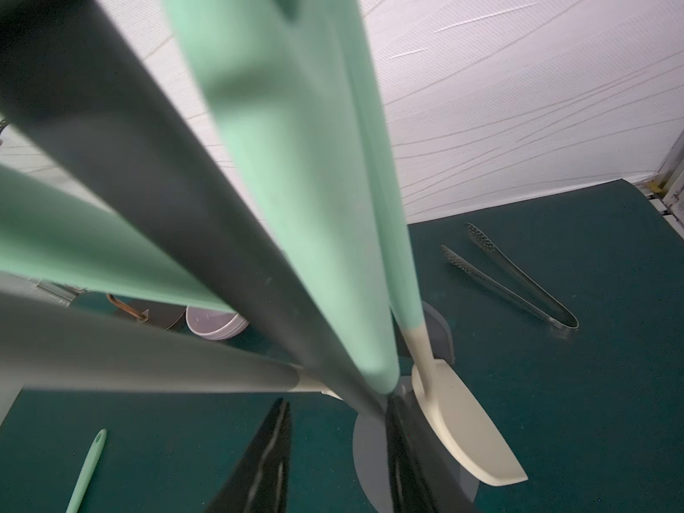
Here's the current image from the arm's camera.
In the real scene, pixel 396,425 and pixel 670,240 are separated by 51.6 cm, point to point.
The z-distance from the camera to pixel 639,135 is 38.3 cm.
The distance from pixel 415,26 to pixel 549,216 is 33.1 cm.
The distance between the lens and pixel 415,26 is 30.1 cm.
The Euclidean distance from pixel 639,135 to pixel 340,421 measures 52.2 cm.
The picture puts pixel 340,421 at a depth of 37.7 cm.
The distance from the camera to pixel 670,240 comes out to 38.6 cm.
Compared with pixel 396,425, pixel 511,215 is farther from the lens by 39.0 cm.
